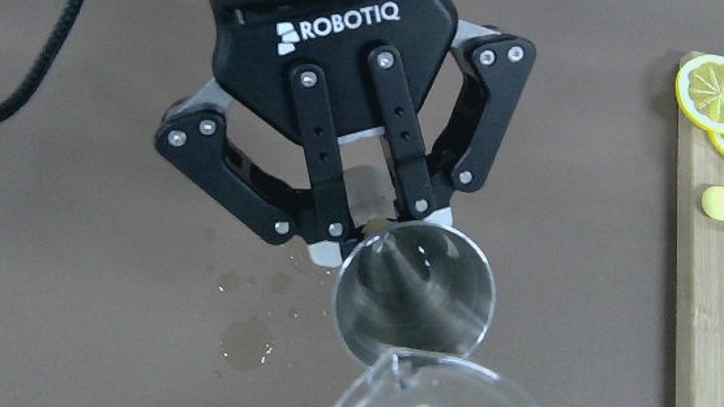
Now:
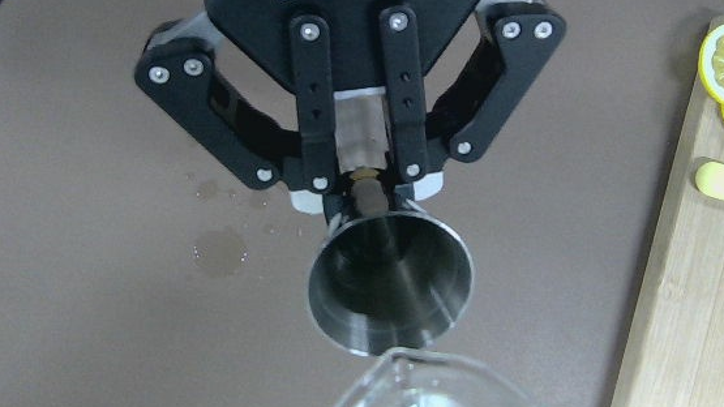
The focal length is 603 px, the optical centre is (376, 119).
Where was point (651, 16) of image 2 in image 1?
[623, 63]
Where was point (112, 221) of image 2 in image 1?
[138, 325]
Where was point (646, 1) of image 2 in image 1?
[616, 51]
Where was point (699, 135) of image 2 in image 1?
[695, 163]
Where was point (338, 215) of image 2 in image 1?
[355, 248]
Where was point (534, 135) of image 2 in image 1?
[537, 186]
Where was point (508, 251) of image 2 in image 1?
[534, 305]
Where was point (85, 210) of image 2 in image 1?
[110, 318]
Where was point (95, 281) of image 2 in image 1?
[124, 390]
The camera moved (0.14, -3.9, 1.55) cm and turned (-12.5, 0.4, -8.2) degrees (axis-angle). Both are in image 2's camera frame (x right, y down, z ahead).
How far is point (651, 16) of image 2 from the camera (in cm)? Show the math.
In image 1: (623, 63)
Lens distortion: small
Corrected for the turn = (623, 63) rotated by (12.5, -0.4, 8.2) degrees = (643, -36)
Disparity in y = -36 - 16 = -52 px
Pixels from centre = -36 - 119 = -155 px
Depth = (focal length * move down - pixels from centre * move ahead) / disparity = (603 * (-3.9) - (-155) * 1.55) / (-52) = (-2351.7 - (-240.25)) / (-52) = -2111.45 / (-52) = 40.6 cm
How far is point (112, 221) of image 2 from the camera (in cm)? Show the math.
In image 1: (138, 325)
Lens distortion: small
Corrected for the turn = (138, 325) rotated by (12.5, -0.4, 8.2) degrees = (127, 153)
Disparity in y = 153 - 221 = -68 px
Pixels from centre = 153 - 119 = 34 px
Depth = (focal length * move down - pixels from centre * move ahead) / disparity = (603 * (-3.9) - 34 * 1.55) / (-68) = (-2351.7 - 52.7) / (-68) = -2404.4 / (-68) = 35.4 cm
